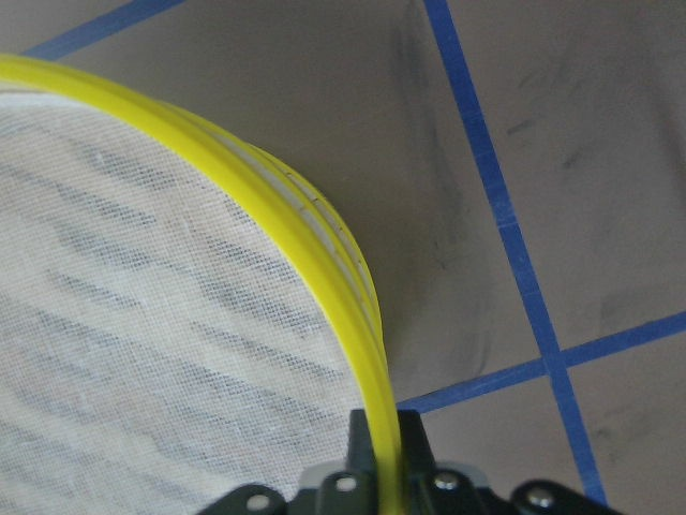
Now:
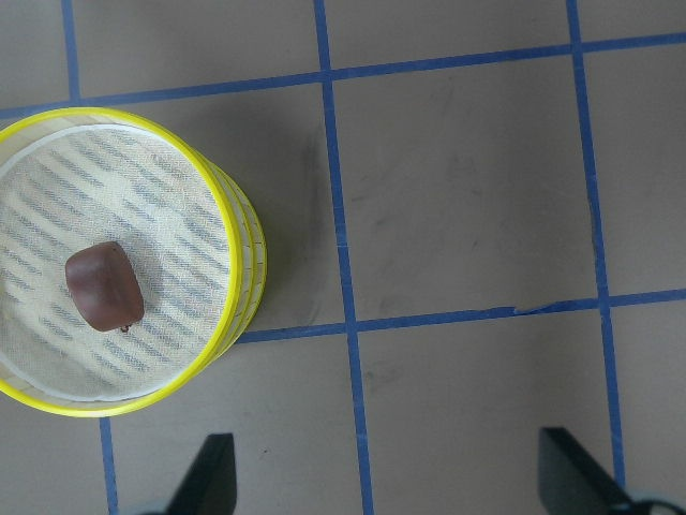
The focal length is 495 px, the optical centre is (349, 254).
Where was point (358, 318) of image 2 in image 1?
[564, 344]
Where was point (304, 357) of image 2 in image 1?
[481, 431]
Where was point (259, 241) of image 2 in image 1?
[359, 262]
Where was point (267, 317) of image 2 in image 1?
[399, 380]
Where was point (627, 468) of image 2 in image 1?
out of view
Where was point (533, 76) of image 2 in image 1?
out of view
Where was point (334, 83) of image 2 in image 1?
out of view
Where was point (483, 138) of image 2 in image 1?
out of view
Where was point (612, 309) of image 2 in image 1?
out of view
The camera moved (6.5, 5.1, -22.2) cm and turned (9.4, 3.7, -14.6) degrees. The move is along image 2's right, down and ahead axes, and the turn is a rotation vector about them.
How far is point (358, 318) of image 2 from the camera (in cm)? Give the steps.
In image 1: (564, 344)
Lens distortion: small
Without the rotation = (564, 344) rotated by (-9.4, -3.7, 14.6) degrees = (497, 477)
Disparity in y = 477 - 318 = 159 px
Pixels from centre = 477 - 254 = 223 px
Depth = (focal length * move down - pixels from centre * move ahead) / disparity = (495 * 5.1 - 223 * (-22.2)) / 159 = (2524.5 - (-4950.6)) / 159 = 7475.1 / 159 = 47.0 cm
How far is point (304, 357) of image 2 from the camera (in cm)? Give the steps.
In image 1: (481, 431)
Lens distortion: small
Without the rotation = (481, 431) rotated by (-9.4, -3.7, 14.6) degrees = (394, 552)
Disparity in y = 552 - 357 = 195 px
Pixels from centre = 552 - 254 = 298 px
Depth = (focal length * move down - pixels from centre * move ahead) / disparity = (495 * 5.1 - 298 * (-22.2)) / 195 = (2524.5 - (-6615.6)) / 195 = 9140.1 / 195 = 46.9 cm
